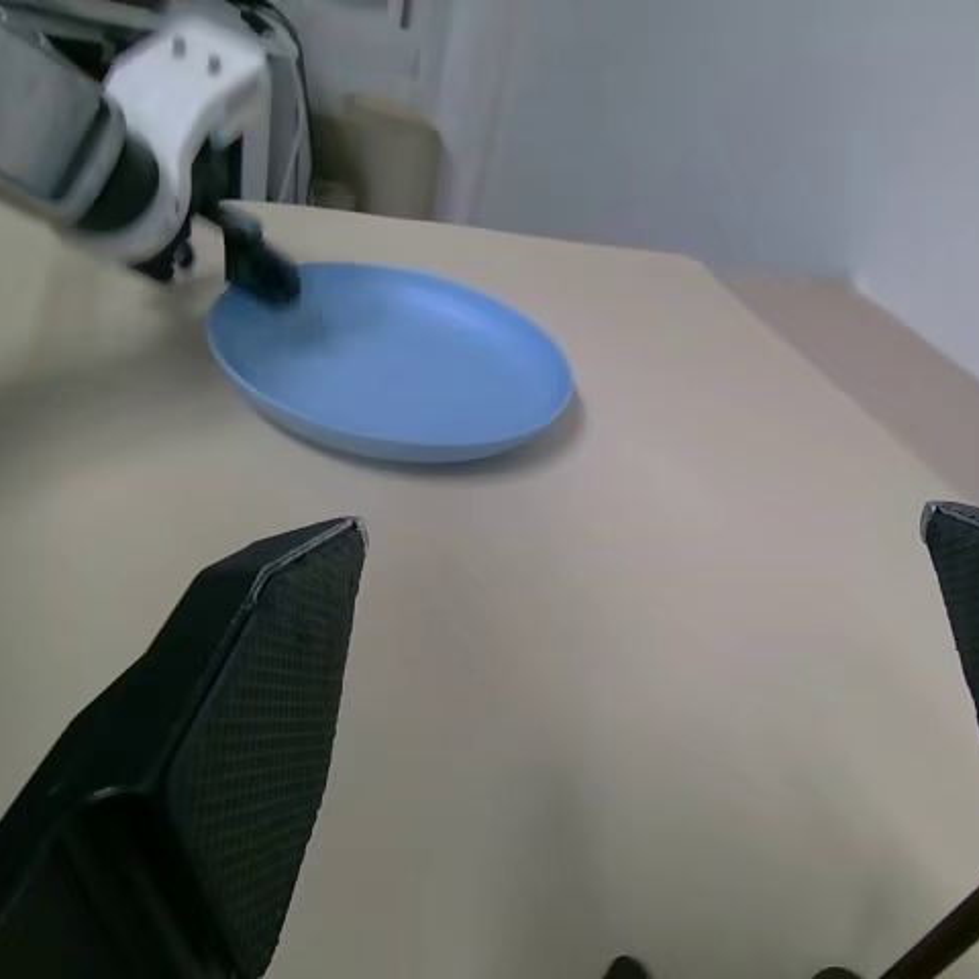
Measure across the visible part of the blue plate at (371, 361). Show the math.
Physical span ≈ 18.7 cm
Opposite edges: (209, 334), (570, 394)
Span in pixels = √((570 − 209)² + (394 − 334)²) = 366 px
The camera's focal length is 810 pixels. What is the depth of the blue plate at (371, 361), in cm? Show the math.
Depth = focal length × physical span / span in pixels = 810 × 18.7 / 366 = 41.4 cm
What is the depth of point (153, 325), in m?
0.41
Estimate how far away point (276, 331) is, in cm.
42.7
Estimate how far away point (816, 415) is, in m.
0.56
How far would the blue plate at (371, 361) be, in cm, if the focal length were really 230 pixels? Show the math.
Depth = focal length × physical span / span in pixels = 230 × 18.7 / 366 = 11.8 cm
